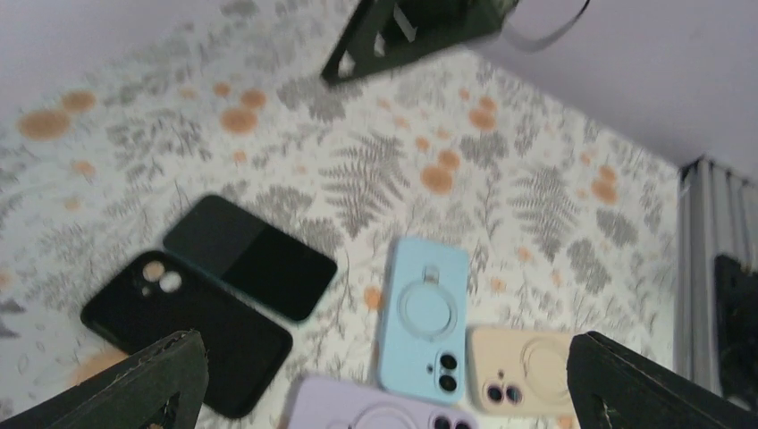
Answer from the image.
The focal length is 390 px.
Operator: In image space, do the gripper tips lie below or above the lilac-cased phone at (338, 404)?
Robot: above
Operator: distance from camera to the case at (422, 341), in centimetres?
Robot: around 34.2 cm
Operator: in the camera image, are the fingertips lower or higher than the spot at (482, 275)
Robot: lower
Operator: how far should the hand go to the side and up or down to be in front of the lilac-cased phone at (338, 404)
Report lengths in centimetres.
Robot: 3.6 cm left; 18.8 cm down
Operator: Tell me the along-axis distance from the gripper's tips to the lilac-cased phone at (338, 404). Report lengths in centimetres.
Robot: around 13.5 cm
